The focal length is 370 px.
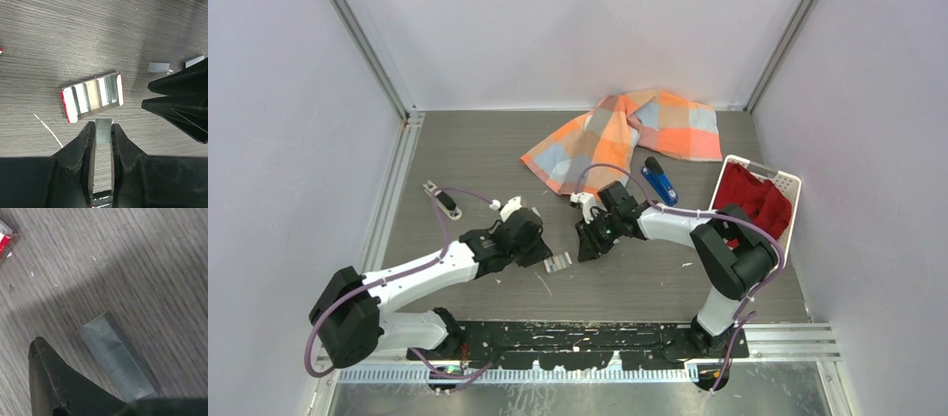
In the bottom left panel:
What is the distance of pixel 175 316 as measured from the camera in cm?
14.3

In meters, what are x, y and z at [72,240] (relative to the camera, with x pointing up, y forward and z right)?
(0.028, 0.145, -0.012)

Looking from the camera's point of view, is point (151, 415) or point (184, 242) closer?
point (151, 415)

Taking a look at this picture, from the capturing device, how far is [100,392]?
90mm

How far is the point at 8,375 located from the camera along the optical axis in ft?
0.552

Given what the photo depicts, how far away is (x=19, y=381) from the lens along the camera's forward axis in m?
0.167

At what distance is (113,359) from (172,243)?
4.9 centimetres

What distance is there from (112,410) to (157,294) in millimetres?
72

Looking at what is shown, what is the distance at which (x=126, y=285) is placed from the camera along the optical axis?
14.5 centimetres

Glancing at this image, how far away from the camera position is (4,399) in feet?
0.564

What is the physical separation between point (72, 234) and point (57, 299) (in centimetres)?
2.8

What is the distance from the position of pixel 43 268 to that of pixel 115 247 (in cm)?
3.1

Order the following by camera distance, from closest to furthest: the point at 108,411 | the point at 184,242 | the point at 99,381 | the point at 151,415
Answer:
the point at 151,415, the point at 108,411, the point at 184,242, the point at 99,381

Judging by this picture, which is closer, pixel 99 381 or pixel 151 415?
pixel 151 415

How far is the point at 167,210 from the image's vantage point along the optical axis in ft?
0.443

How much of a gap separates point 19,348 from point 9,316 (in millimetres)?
16

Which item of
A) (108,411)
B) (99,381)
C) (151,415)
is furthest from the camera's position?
(99,381)

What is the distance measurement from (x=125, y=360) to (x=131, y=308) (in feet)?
0.066

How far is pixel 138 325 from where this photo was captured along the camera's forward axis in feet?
0.483

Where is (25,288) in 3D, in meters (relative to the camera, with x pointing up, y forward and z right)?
(0.010, 0.155, -0.034)

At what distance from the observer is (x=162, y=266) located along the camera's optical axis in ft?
0.459

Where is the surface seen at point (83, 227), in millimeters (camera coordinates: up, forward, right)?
(33, 143, -8)

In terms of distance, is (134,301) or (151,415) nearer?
(151,415)
